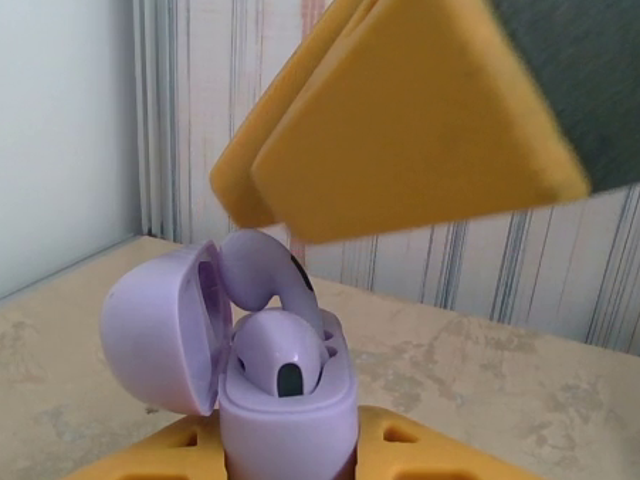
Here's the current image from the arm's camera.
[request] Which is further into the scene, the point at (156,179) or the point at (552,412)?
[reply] The point at (156,179).
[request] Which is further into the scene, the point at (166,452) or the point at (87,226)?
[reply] The point at (87,226).
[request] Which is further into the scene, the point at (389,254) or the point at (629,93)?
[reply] The point at (389,254).
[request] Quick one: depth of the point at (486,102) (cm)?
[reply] 6.4 centimetres.
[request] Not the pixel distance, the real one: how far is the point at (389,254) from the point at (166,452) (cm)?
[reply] 72.1 centimetres.
